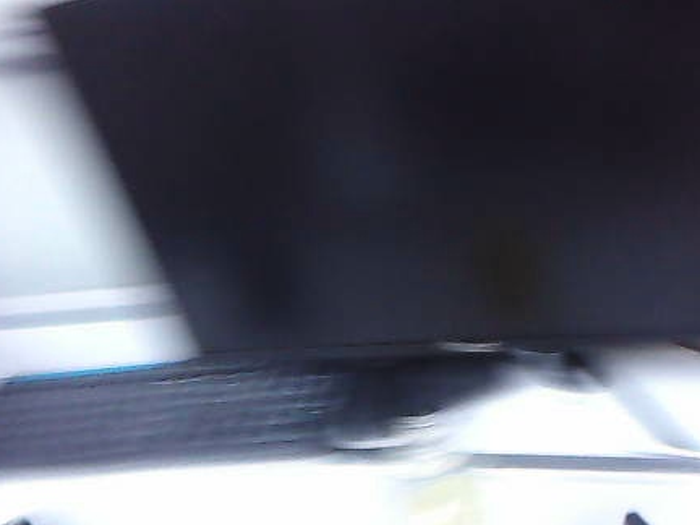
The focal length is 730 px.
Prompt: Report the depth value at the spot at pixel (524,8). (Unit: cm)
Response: 42.4 cm

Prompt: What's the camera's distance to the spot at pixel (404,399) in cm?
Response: 64.2 cm

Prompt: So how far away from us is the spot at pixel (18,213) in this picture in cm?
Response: 77.7 cm

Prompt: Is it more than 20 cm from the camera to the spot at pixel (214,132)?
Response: yes

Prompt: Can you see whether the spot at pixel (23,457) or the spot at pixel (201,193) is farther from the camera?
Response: the spot at pixel (23,457)

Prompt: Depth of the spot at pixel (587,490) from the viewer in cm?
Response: 54.9 cm

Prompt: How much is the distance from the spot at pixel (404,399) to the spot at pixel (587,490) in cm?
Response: 16.9 cm

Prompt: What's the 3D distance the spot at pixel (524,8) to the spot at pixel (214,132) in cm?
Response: 23.3 cm

